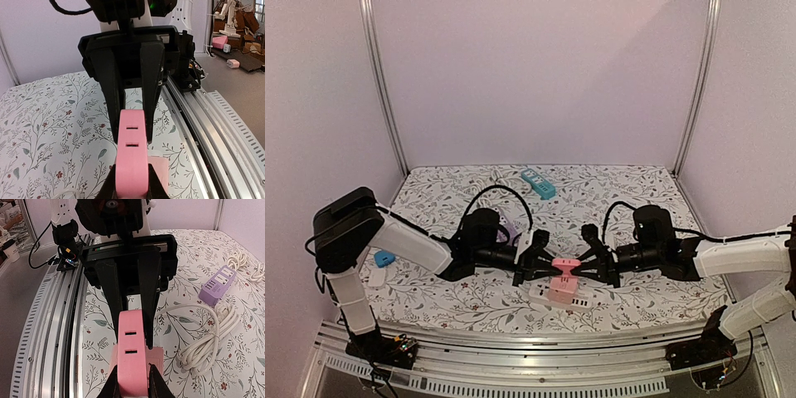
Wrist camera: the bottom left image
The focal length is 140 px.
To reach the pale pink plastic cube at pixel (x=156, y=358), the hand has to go right.
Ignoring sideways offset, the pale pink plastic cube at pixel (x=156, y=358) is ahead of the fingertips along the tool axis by 39 mm.
